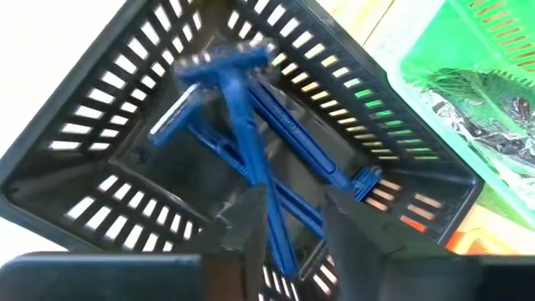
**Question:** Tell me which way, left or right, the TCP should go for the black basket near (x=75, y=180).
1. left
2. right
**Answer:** 1

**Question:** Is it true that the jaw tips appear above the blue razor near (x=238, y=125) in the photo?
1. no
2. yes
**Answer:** 1

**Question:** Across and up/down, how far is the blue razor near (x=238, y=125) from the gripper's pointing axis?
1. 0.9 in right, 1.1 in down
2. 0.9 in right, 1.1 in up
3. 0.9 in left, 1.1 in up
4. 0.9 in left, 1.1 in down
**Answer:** 3

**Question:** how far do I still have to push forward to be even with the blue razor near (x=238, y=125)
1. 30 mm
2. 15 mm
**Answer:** 2

